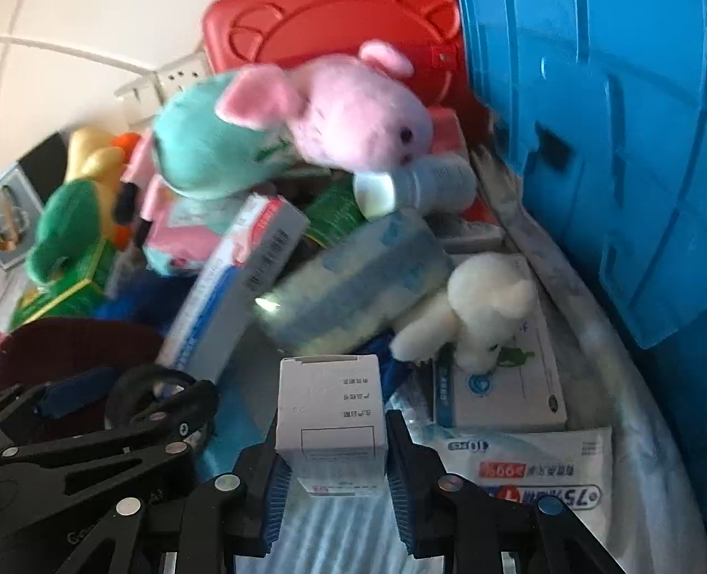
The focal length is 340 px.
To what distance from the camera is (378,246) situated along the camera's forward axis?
146mm

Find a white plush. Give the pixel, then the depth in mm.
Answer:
(483,307), 126 mm

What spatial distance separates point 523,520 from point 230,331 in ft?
0.508

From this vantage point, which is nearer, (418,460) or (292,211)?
(418,460)

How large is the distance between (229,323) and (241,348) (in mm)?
34

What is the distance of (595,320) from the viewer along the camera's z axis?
142mm

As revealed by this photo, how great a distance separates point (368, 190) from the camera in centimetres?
19.9

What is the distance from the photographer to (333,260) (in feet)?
0.471

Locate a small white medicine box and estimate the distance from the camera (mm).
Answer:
(330, 411), 84 mm

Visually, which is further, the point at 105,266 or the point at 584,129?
the point at 105,266

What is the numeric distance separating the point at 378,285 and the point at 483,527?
10.3cm

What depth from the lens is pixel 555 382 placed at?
138 mm

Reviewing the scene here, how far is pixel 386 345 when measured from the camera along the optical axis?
13.9cm

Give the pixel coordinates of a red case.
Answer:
(330, 18)

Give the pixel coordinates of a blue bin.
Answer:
[647, 149]

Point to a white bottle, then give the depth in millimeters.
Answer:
(428, 182), 187 millimeters

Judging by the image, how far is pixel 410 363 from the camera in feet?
0.458

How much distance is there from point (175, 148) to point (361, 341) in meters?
0.149

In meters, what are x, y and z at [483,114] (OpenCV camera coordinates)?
(0.136, -0.184, 0.302)

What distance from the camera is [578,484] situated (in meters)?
0.099

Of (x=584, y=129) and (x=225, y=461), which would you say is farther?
(x=225, y=461)

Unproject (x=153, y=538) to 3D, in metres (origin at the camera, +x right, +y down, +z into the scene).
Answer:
(-0.044, 0.053, 0.048)
